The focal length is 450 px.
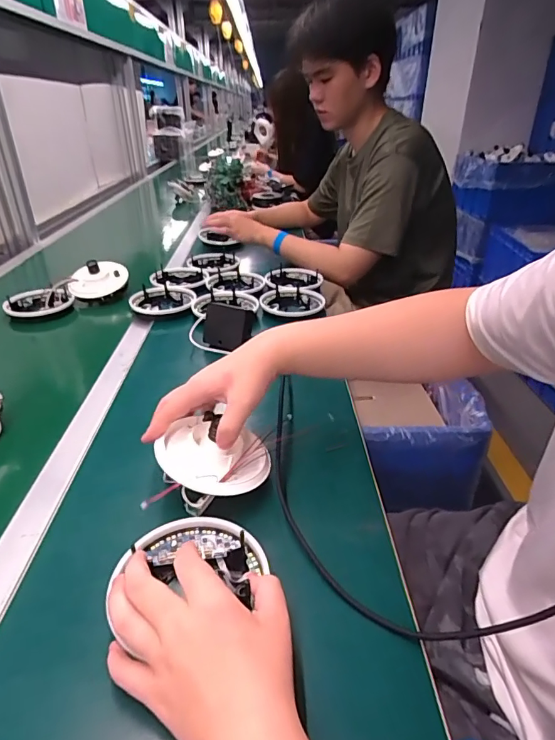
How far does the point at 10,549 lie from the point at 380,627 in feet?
1.151

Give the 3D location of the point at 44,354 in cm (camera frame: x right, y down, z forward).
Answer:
(-62.6, -4.3, 121.1)

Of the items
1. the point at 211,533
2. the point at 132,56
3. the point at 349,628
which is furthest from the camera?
the point at 132,56

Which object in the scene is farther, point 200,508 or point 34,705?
point 200,508

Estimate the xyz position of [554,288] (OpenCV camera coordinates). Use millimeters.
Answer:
(221, -65, 360)

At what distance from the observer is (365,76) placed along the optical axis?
1.010 metres

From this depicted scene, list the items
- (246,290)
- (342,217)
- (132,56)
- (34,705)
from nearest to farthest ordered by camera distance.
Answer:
(34,705)
(246,290)
(342,217)
(132,56)

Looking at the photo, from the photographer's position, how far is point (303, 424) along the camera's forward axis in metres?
0.579

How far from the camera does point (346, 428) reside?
22.96 inches

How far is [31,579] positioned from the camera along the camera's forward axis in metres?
0.409

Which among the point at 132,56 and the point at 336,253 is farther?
the point at 132,56

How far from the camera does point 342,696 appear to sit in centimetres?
33.8

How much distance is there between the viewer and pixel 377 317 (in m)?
0.500

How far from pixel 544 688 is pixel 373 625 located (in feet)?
0.421

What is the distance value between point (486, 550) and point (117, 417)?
1.619ft

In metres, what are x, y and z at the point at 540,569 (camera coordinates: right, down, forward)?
(0.226, 0.171, 0.387)

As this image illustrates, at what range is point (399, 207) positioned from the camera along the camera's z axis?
1037mm

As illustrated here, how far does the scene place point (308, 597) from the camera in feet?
1.323

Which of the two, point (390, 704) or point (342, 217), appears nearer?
point (390, 704)

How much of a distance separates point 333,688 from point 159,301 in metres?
0.750

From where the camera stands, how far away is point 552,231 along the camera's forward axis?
210.1 centimetres

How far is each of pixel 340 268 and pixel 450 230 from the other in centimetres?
31.4

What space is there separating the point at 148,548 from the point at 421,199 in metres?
0.984
